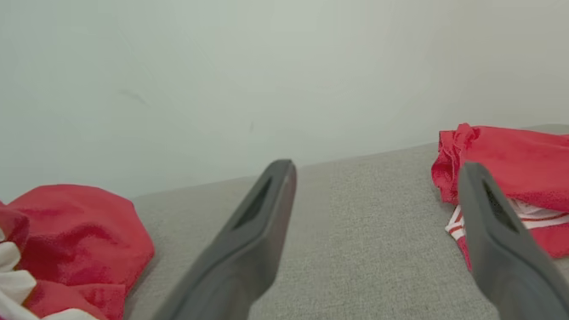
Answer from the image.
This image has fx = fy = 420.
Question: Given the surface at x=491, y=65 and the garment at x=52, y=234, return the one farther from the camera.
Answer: surface at x=491, y=65

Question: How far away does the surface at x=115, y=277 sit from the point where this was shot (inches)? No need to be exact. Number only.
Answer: 13

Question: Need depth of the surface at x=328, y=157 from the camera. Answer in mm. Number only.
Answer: 704

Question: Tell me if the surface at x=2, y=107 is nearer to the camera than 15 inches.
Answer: no

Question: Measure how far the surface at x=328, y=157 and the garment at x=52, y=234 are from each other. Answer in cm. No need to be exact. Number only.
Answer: 44

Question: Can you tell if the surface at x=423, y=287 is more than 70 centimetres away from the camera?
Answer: no

